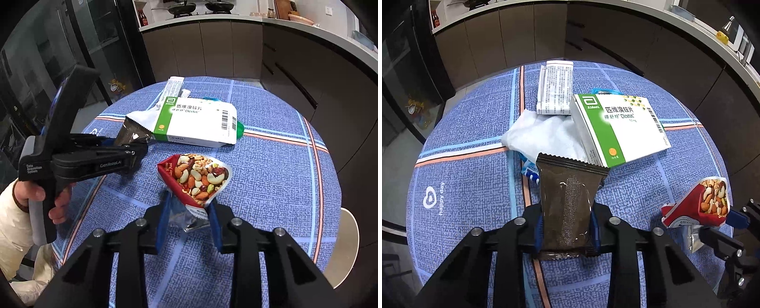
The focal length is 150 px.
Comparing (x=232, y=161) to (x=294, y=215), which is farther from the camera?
(x=232, y=161)

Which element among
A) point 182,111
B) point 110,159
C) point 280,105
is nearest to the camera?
point 110,159

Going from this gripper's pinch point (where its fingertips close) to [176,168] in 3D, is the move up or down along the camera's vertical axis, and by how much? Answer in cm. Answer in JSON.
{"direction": "up", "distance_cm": 2.7}

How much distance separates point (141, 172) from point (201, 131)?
0.104 metres

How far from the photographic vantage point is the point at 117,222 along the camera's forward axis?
0.533 feet

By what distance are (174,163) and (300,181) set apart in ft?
0.546

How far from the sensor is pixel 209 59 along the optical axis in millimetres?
1285

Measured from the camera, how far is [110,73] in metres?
1.350

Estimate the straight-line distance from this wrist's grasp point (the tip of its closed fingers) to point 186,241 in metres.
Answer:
0.056

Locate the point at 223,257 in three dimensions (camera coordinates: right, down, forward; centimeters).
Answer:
(3.6, 10.3, 12.3)

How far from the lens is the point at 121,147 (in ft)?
0.511

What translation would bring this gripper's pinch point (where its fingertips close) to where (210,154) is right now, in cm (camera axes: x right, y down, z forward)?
(2.8, -4.1, 7.6)

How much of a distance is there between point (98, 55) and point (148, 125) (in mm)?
1782

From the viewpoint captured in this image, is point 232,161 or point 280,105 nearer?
point 232,161

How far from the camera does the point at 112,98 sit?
1.337m

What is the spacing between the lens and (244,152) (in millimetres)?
197

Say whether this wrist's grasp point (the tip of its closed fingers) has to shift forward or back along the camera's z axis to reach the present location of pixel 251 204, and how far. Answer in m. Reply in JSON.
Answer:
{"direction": "forward", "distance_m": 0.023}

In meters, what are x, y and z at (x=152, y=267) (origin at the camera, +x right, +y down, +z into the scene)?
(-0.041, 0.122, 0.125)

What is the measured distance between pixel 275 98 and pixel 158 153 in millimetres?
278

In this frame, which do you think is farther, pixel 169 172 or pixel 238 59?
pixel 238 59

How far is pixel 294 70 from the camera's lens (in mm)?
616

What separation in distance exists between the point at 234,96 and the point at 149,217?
28.8cm

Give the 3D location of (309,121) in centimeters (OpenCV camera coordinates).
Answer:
(66.7, -20.0, 58.8)

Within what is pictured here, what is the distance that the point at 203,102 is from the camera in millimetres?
220

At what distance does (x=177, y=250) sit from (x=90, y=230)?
13.2 cm

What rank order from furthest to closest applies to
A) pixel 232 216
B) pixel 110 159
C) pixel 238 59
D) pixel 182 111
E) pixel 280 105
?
pixel 238 59, pixel 280 105, pixel 182 111, pixel 110 159, pixel 232 216

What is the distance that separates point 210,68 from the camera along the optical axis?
136.0 cm
